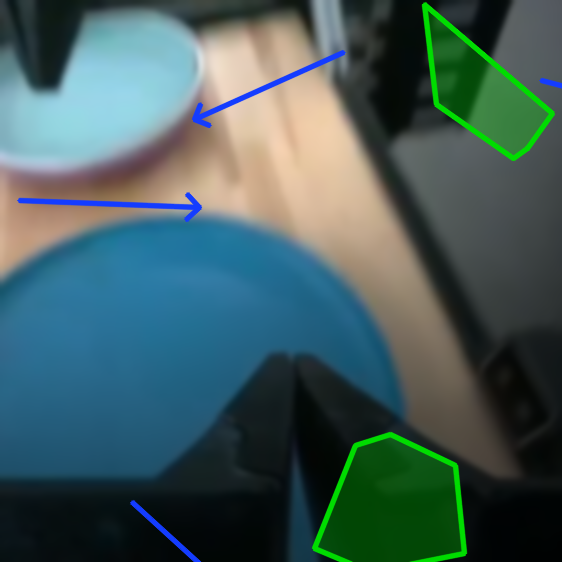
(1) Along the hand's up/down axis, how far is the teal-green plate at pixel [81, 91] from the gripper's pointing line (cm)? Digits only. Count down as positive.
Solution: -6.5
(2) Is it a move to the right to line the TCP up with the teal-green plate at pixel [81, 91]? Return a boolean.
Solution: false
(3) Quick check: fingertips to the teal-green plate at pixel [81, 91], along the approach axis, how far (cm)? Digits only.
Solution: 36.2
